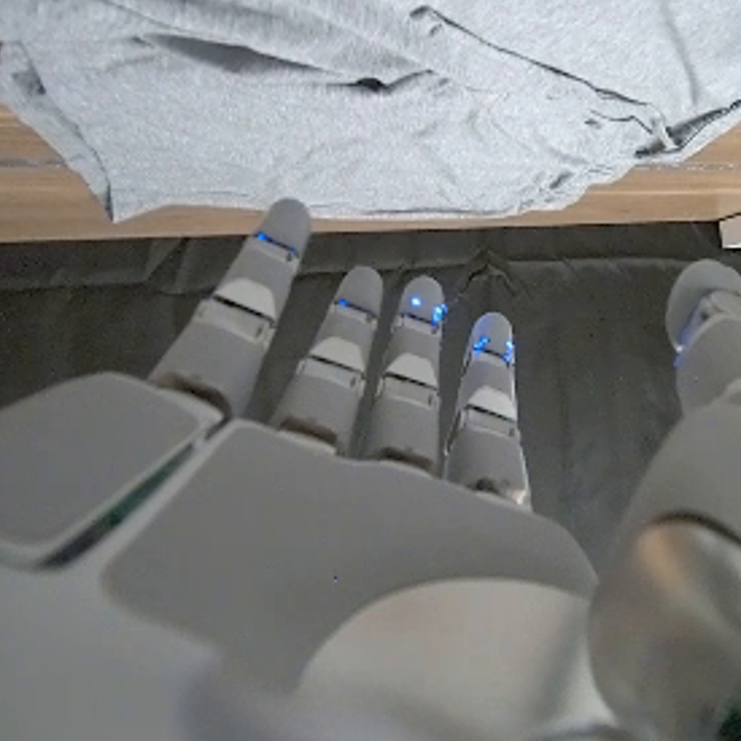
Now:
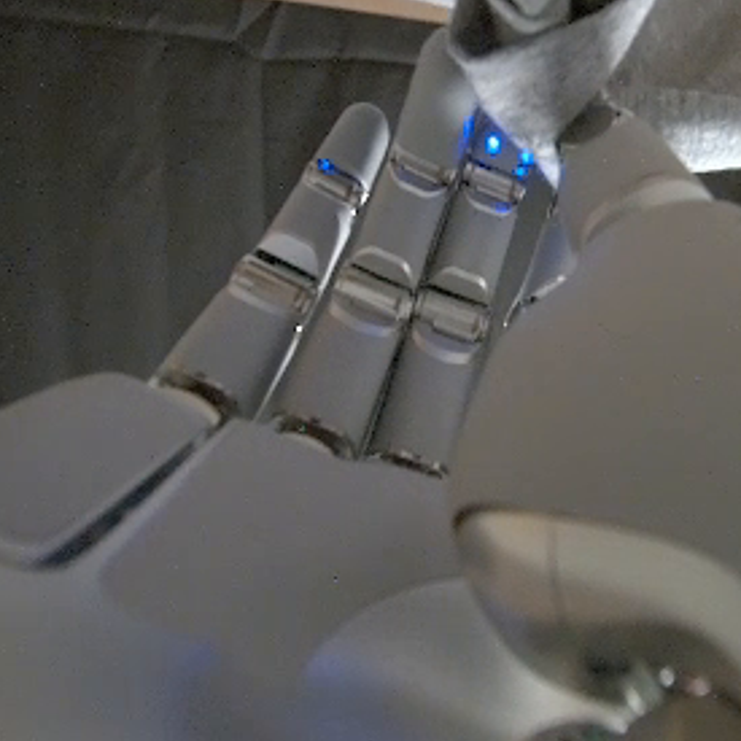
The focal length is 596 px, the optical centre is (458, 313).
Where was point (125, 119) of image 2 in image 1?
[27, 378]
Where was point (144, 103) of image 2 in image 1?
[48, 358]
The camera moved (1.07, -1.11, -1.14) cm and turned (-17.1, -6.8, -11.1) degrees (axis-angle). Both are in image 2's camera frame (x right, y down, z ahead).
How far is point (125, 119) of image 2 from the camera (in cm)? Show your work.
Match in image 1: (27, 378)
Lens distortion: small, but non-square pixels can throw off triangulation
Depth by eye ≈ 67.4 cm
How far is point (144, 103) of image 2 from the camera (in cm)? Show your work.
Match in image 1: (48, 358)
Lens distortion: small, but non-square pixels can throw off triangulation
Depth by eye ≈ 67.5 cm
